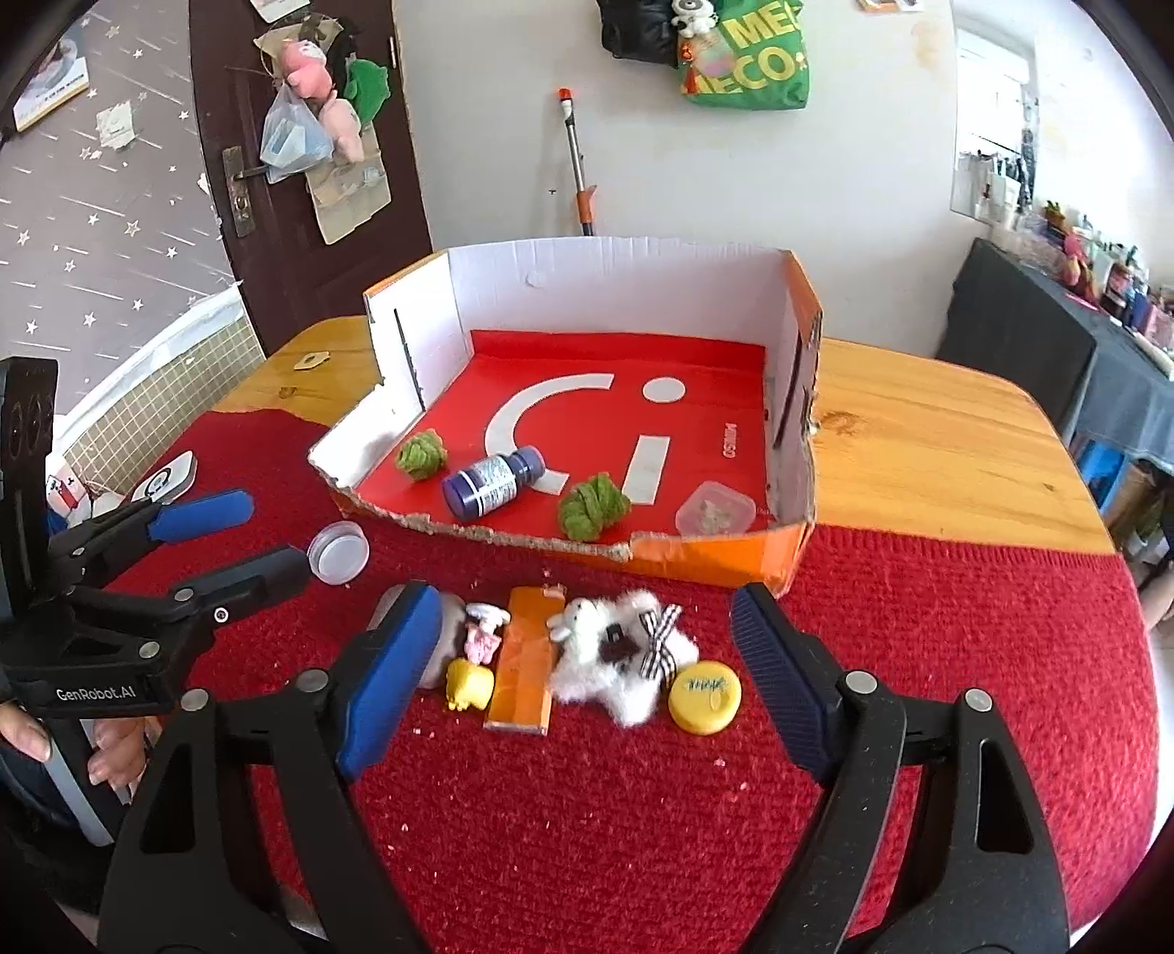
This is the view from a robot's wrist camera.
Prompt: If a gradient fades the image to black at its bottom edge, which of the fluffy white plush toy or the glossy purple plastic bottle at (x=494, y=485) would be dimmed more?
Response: the fluffy white plush toy

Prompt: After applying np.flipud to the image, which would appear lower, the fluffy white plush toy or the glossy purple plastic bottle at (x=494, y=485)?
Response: the glossy purple plastic bottle

